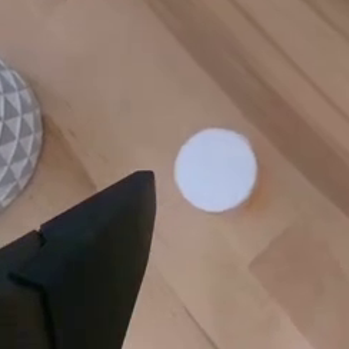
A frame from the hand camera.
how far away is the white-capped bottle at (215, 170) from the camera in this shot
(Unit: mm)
251 millimetres
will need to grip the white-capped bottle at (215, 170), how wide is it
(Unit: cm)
4.5 centimetres
